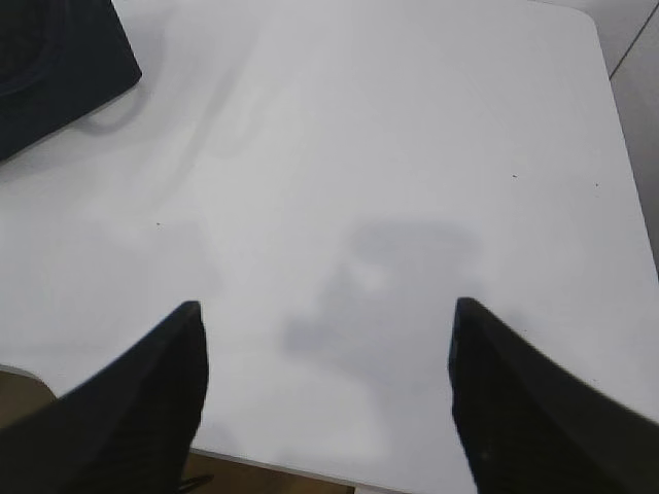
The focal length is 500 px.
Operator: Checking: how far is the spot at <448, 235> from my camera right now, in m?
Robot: About 0.425 m from the camera.
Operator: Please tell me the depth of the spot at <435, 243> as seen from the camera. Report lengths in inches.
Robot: Somewhere near 16.5 in.
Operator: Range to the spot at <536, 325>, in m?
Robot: Roughly 0.384 m from the viewpoint.
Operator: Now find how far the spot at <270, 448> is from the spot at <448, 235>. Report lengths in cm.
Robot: ~21.8 cm
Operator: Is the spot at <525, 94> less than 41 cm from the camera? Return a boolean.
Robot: false
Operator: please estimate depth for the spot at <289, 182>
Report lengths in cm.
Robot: It's about 44.2 cm away.
